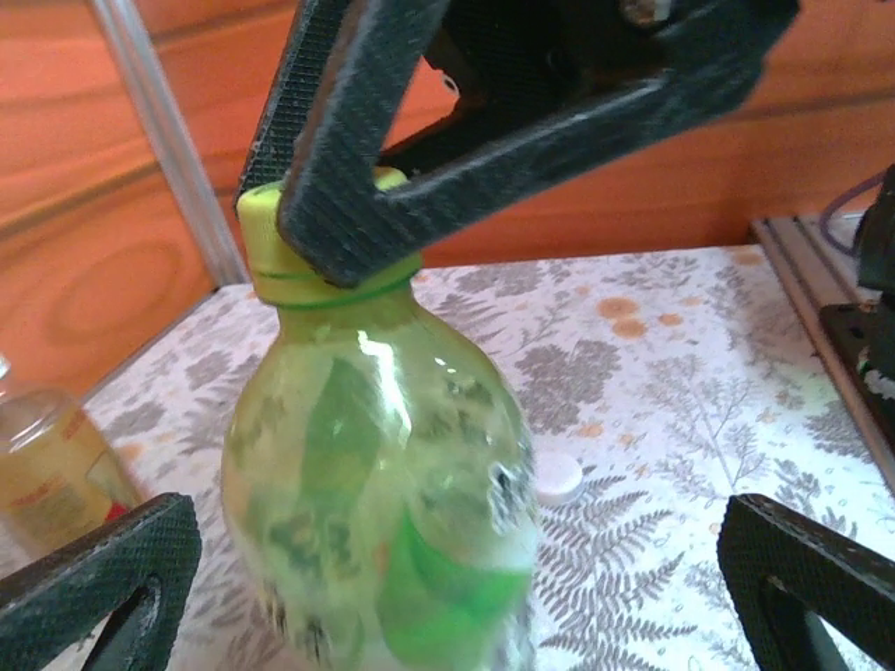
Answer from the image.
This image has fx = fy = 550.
Prompt: Sliding the green bottle at (378,475) away from the white cap at (560,481)? Push it right or left, as the camera sees it?
Response: Left.

Prompt: To correct an aim that landed on the green bottle at (378,475) when the white cap at (560,481) was the target, which way in the image should it move, left or right?
Response: Right.

Prompt: Would the green bottle at (378,475) need a longer hook than the white cap at (560,481) to pull it in to the camera?
Response: No.

Prompt: Flicking between left and right images of a stereo camera here, which would appear to jump more: the green bottle at (378,475) or the white cap at (560,481)?
Response: The green bottle.

